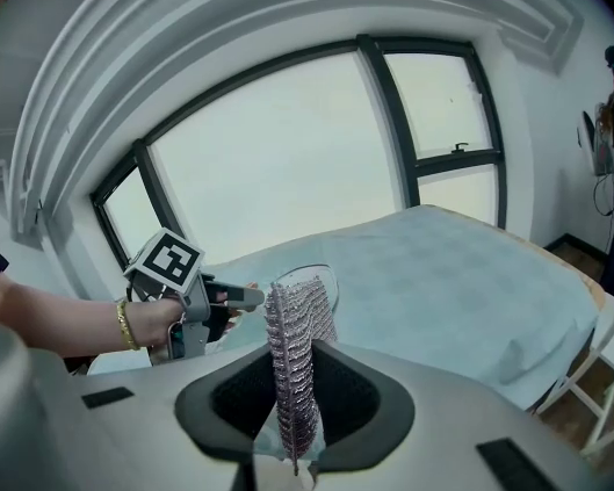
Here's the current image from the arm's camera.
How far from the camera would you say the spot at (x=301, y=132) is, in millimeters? About 1000 mm
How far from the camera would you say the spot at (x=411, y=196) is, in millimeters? About 999 mm
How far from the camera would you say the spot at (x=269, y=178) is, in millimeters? About 1101 mm
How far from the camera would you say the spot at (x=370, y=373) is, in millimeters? About 60 mm
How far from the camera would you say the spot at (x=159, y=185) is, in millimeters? About 1071 mm
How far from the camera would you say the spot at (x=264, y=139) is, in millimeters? About 1018 mm
